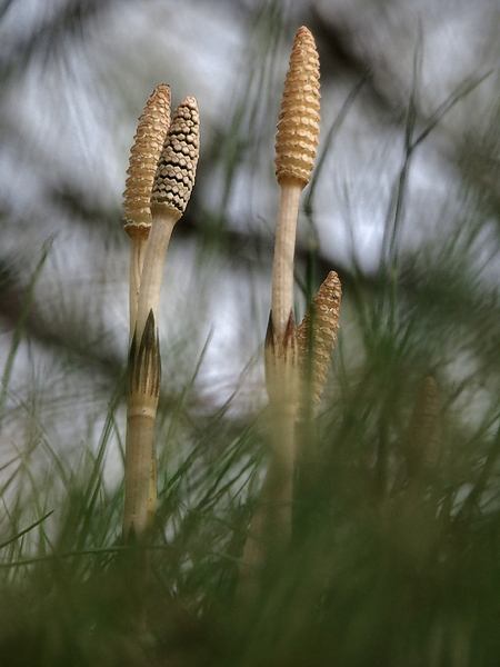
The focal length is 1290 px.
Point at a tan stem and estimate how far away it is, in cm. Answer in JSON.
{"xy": [141, 432], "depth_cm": 25.2}
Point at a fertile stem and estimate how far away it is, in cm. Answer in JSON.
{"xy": [280, 316], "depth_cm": 26.0}
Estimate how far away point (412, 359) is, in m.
0.208
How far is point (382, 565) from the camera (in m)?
0.180
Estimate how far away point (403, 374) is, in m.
0.206
